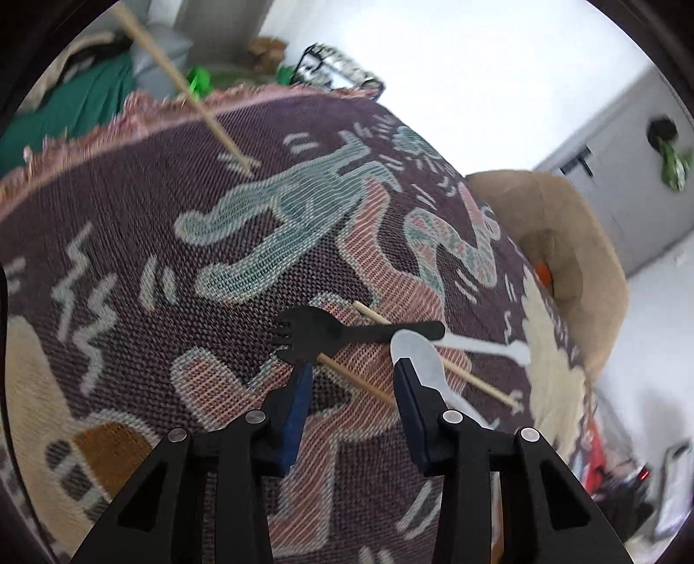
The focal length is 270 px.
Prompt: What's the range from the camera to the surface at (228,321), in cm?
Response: 12.3

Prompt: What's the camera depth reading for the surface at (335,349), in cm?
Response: 14.2

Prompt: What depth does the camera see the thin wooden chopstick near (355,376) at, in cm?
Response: 14.1

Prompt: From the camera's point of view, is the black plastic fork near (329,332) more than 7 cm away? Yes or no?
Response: Yes

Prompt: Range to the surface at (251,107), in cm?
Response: 20.3

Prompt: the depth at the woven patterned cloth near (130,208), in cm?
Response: 11.4

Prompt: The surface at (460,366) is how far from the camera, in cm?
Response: 18.5

